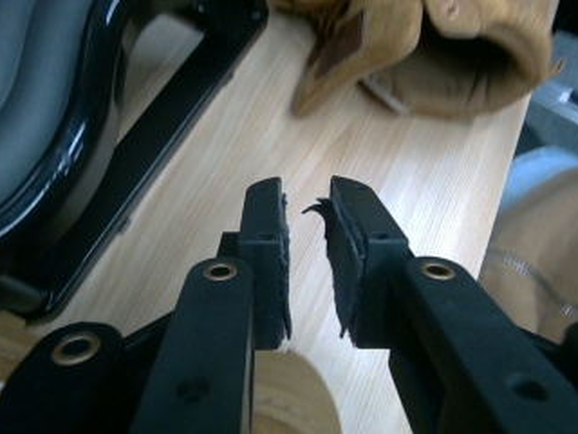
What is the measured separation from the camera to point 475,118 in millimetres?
310

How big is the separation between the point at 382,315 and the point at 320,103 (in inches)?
7.87

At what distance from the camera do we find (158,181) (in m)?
0.249

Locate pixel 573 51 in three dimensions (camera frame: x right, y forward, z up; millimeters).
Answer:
(895, 1251, 521)

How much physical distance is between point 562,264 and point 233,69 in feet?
0.918

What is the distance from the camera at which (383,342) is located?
91 millimetres

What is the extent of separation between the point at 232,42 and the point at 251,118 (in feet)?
0.198

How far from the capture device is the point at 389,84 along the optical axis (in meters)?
0.283

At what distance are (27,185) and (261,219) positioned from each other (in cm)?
8.9

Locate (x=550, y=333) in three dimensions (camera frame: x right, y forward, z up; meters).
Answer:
(0.174, 0.264, -0.078)

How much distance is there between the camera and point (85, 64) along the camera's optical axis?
0.142 m

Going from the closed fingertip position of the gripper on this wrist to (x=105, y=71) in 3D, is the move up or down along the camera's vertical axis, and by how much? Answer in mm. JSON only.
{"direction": "up", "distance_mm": 57}

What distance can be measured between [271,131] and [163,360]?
234 millimetres

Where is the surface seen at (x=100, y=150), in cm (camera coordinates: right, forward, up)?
(-6.9, 14.0, 2.4)

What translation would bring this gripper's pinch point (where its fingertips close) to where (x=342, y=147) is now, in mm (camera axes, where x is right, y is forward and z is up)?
(31, 169, 52)

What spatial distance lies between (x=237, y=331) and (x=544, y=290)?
0.293m

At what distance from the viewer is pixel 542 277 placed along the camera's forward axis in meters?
0.285

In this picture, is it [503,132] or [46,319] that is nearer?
[46,319]

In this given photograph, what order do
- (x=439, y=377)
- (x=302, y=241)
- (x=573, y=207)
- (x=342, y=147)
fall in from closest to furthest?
1. (x=439, y=377)
2. (x=302, y=241)
3. (x=342, y=147)
4. (x=573, y=207)

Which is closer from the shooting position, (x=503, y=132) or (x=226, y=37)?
(x=226, y=37)

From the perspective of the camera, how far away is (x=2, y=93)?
0.142 metres

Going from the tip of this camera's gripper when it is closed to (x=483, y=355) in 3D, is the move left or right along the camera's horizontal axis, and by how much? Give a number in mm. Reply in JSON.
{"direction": "right", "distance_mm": 21}

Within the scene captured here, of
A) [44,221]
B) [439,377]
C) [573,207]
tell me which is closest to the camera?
[439,377]

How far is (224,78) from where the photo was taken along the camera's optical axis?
0.277 m

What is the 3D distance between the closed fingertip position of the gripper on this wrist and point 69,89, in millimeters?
106

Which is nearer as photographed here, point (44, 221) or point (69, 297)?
point (44, 221)

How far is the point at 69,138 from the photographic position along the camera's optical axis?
5.26 inches
